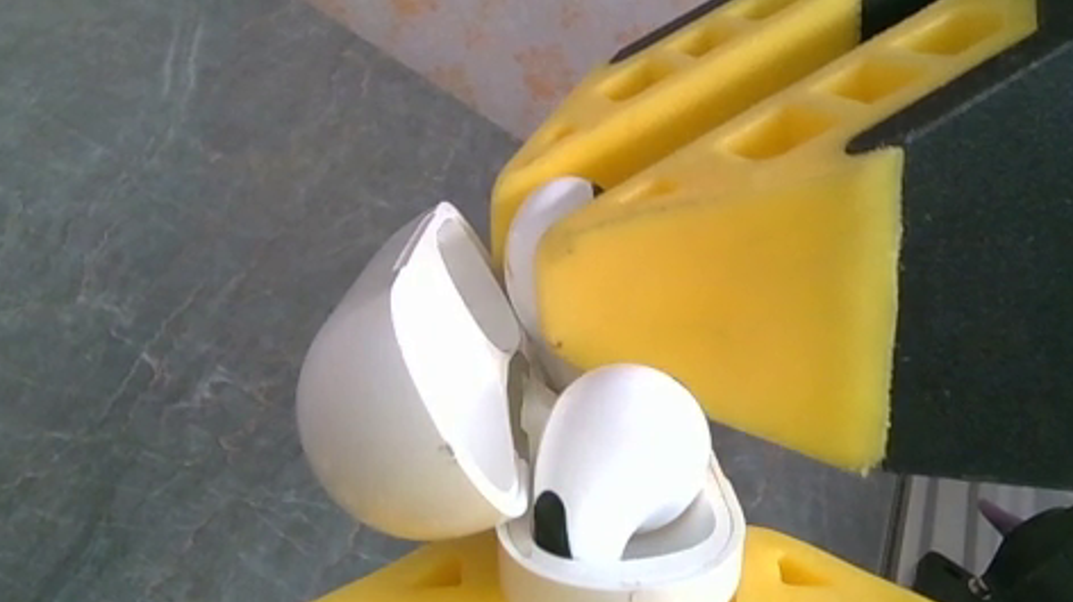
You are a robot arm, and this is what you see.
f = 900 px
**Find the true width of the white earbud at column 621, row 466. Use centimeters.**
1.4 cm

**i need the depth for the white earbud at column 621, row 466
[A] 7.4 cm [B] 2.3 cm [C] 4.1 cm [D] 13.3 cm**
A

